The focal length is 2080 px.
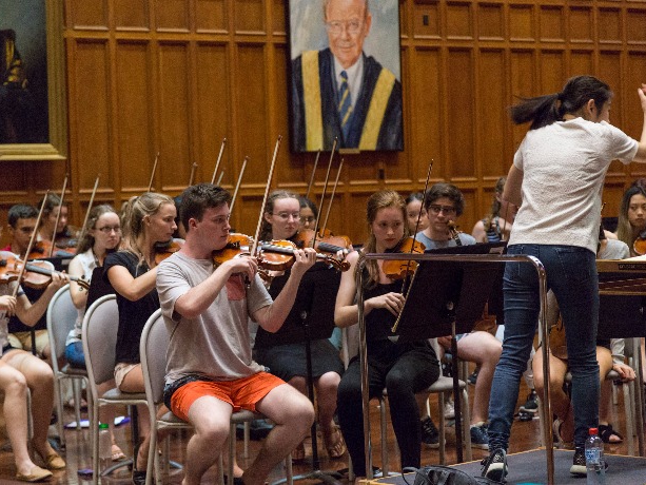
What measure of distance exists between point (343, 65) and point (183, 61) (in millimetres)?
1636

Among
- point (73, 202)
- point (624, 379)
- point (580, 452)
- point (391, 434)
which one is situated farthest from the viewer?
point (73, 202)

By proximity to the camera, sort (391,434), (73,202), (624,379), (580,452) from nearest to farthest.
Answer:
1. (580,452)
2. (624,379)
3. (391,434)
4. (73,202)

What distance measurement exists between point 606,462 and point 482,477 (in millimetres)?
808

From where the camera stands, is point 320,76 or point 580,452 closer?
point 580,452

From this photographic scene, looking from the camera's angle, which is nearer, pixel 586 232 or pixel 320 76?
pixel 586 232

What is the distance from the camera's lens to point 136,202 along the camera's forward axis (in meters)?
9.44

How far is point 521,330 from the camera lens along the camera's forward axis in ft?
23.1

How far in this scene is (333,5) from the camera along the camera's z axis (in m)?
18.6

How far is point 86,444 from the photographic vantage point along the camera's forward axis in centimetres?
1117

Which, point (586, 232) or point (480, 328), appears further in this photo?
point (480, 328)

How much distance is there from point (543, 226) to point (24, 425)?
371 cm

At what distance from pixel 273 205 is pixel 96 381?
6.07 ft

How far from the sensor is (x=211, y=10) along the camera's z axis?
1803 cm

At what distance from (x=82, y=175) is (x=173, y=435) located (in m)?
5.81

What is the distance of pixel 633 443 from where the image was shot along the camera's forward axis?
34.0 ft

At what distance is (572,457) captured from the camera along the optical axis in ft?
24.2

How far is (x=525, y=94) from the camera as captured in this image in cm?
2077

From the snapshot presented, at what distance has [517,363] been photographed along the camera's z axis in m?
6.96

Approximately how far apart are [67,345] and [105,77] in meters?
6.86

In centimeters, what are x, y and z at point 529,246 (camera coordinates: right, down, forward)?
(70, 1, 708)

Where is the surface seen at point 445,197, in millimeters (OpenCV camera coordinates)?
(626, -229, 10673)

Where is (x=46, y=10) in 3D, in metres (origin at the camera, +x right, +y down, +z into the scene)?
(-2.20, -1.85, 16.62)
